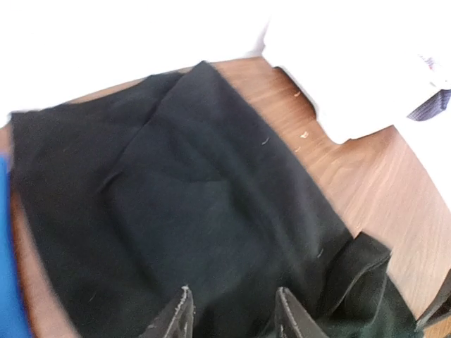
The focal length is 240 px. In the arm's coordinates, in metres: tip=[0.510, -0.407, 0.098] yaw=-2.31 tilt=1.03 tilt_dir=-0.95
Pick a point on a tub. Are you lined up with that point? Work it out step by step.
Tub: at (338, 70)
Spot straight below the gripper: (200, 302)
Error right in the image ≈ 0.139 m
Error up in the image ≈ 0.251 m
Image right, in the arm's axes = (cos(yaw), sin(yaw)) = (cos(-2.31), sin(-2.31)) = (-0.674, -0.739)
Image up, in the arm's axes = (-sin(yaw), cos(yaw)) = (0.739, -0.674)
Move = error right × image right + error up × image up = 0.139 × (-0.674, -0.739) + 0.251 × (0.739, -0.674) = (0.092, -0.272) m
New position = tip + move = (0.510, -0.407) + (0.092, -0.272) = (0.602, -0.679) m
Distance to move = √(0.092² + (-0.272)²) = 0.287 m
Lined up (within 0.02 m)? 0.287 ≥ 0.02, so no
